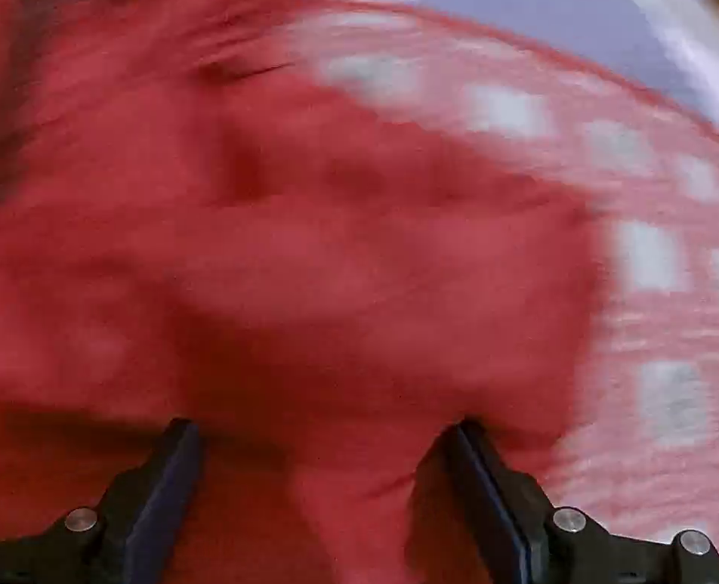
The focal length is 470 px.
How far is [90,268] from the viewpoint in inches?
4.66

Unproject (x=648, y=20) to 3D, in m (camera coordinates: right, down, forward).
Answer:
(0.320, -0.297, 0.369)

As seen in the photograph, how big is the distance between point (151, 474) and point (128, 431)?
35 millimetres

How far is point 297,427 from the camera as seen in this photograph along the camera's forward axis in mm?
117

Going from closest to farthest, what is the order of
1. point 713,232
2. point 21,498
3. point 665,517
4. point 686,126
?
point 21,498, point 665,517, point 713,232, point 686,126

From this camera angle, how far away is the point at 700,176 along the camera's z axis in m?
0.25

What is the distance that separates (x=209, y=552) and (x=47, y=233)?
0.10 m

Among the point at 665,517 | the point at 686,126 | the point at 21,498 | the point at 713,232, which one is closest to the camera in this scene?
the point at 21,498

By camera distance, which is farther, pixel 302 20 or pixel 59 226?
pixel 302 20

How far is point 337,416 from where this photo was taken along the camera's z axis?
0.389ft

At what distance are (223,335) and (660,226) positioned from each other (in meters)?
0.23

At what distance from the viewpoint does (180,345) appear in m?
0.12

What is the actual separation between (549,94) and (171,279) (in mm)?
240

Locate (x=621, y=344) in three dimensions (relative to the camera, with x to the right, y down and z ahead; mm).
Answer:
(116, 22, 180)

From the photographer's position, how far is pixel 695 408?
17.3 centimetres

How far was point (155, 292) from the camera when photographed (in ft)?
0.39

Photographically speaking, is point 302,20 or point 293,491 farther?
point 302,20

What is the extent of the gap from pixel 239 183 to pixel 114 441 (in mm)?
84

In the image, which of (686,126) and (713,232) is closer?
(713,232)

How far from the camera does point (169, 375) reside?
11.6 centimetres

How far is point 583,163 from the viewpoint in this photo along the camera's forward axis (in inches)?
8.81

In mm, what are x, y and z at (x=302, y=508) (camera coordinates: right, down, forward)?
(-14, 56, 111)

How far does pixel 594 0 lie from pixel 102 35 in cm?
43.5
